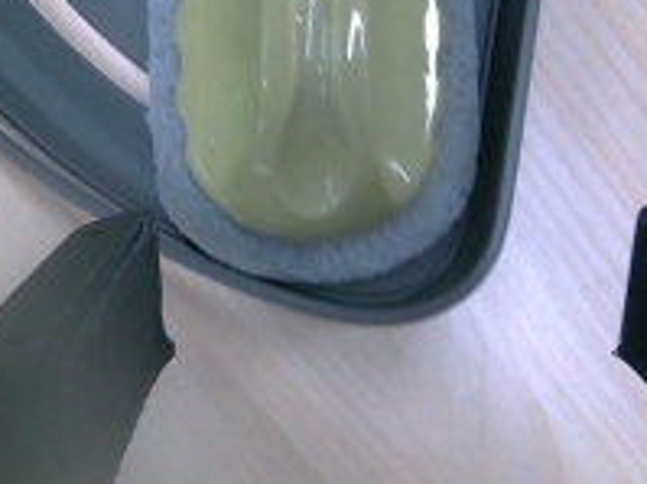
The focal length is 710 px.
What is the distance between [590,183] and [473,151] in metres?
0.048

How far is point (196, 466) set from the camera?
0.637ft

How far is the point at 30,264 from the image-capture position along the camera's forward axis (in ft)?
0.631

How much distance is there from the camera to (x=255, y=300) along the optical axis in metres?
0.194

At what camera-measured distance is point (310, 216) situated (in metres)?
0.152

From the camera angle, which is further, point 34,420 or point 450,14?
point 450,14

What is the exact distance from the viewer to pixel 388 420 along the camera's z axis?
19.6cm

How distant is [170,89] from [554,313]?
0.392 feet

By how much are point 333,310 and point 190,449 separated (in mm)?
57

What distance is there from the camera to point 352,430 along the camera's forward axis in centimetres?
19.5

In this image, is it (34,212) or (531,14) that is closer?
(531,14)

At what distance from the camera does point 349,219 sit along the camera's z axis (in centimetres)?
15.5

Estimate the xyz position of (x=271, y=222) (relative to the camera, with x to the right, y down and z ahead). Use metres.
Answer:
(-0.011, -0.004, 0.156)

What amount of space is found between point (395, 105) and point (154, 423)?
10.7cm

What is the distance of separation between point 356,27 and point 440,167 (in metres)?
0.041

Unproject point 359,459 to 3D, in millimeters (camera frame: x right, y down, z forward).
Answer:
(10, 59, 196)

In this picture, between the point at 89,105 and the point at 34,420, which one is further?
the point at 89,105

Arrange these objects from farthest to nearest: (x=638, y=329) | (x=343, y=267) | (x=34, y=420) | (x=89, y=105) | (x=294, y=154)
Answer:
(x=89, y=105), (x=343, y=267), (x=294, y=154), (x=638, y=329), (x=34, y=420)

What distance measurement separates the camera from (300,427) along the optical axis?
19.5 cm

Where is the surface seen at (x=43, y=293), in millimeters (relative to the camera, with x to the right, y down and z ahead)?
(-30, 6, 77)

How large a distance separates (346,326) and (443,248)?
3.8cm

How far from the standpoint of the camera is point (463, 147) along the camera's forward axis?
0.556ft

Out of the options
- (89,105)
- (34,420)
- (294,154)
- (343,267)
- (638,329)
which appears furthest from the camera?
(89,105)
